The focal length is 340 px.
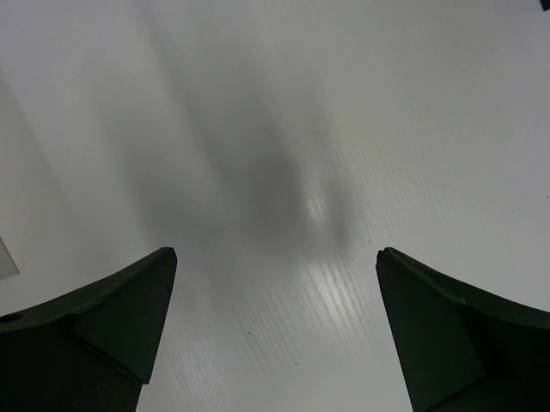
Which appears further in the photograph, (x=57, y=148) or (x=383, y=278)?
(x=57, y=148)

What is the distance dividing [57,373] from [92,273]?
190 millimetres

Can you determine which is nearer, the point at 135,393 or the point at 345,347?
the point at 135,393

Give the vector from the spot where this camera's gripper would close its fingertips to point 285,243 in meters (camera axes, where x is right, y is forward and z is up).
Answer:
(0.006, 0.090, -0.002)

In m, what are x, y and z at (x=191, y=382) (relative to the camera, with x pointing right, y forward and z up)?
(-0.066, 0.246, -0.127)

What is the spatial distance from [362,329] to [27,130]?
0.27 m

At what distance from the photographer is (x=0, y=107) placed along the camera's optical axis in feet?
0.76

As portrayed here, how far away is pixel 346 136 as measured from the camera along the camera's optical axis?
0.23 metres

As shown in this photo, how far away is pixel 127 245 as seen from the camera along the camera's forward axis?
0.781ft

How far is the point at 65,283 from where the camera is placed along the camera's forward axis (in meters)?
0.24

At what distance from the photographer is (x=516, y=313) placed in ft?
0.26

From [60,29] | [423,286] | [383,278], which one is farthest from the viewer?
[60,29]

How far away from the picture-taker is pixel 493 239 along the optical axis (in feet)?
0.79

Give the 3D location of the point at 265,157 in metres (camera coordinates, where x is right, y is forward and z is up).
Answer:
(-0.011, 0.235, 0.036)

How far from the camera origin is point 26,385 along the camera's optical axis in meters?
0.06

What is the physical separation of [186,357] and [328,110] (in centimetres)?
20.4

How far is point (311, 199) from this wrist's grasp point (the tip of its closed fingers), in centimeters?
9.6

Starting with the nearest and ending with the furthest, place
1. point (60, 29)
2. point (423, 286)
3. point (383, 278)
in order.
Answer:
point (423, 286), point (383, 278), point (60, 29)

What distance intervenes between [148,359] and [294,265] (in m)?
0.13

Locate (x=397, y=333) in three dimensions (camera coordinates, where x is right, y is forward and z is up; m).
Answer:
(0.044, 0.126, -0.046)

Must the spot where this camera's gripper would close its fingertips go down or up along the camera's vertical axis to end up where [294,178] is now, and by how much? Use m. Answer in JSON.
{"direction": "up", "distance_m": 0.044}

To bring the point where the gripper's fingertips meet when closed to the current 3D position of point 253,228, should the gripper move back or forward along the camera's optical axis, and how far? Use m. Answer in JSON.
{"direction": "forward", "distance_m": 0.089}

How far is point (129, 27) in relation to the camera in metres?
0.23

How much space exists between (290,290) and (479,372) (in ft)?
0.56

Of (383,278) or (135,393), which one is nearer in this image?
(135,393)

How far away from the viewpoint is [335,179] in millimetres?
237

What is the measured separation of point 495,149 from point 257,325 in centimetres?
21.1
